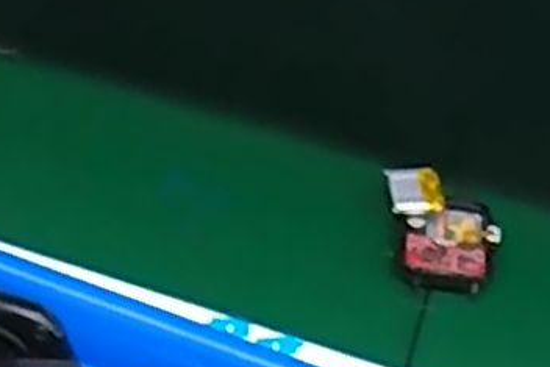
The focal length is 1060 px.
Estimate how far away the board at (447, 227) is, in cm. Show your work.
Edges: (429, 166), (429, 287)
Actual size ≈ 4.8 cm
Size in the image = 287 - 166 = 121 px
Distance = focal length · actual size / size in the image = 1060 · 4.8 / 121 = 42.0 cm
